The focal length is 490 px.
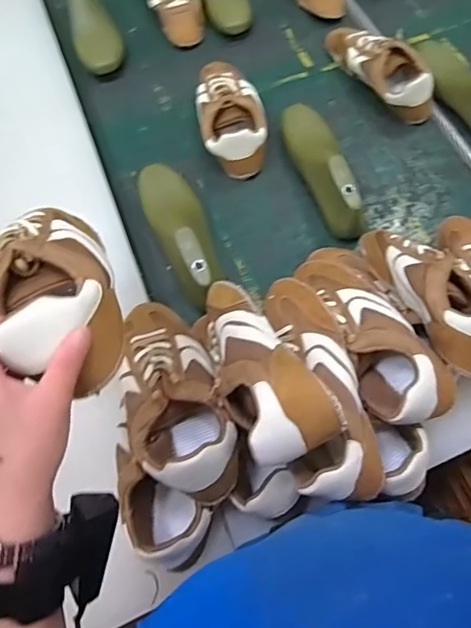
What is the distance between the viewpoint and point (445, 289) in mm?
498

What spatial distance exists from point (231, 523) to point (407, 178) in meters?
0.557

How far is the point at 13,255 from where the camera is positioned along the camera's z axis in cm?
38.8

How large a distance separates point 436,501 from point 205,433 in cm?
56.7

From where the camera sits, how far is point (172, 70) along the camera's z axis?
86.9 centimetres

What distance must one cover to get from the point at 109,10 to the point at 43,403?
882 mm

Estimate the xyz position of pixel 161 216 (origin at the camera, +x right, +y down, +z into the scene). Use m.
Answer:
(-0.101, -0.136, 0.677)

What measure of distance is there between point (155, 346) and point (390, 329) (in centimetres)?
25.6

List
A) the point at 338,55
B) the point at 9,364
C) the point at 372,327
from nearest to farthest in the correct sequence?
the point at 9,364, the point at 372,327, the point at 338,55

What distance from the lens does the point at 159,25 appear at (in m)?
0.901

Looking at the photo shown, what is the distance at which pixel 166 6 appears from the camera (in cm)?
86.1

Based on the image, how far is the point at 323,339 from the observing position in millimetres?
500

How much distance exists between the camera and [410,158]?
29.83 inches

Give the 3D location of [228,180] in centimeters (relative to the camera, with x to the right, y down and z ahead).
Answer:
(-1.0, -21.5, 77.2)

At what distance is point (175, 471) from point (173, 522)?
0.429 ft

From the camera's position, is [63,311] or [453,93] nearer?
[63,311]

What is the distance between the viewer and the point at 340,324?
1.723 feet

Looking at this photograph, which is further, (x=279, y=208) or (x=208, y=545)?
(x=279, y=208)

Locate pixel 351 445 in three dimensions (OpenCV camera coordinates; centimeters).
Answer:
(10.6, 11.8, 44.7)

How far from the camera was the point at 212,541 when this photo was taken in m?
0.548

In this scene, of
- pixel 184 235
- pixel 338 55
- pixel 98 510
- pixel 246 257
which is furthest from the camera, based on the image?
pixel 338 55

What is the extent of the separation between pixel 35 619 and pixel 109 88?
78.9 centimetres

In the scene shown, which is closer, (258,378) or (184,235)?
(258,378)
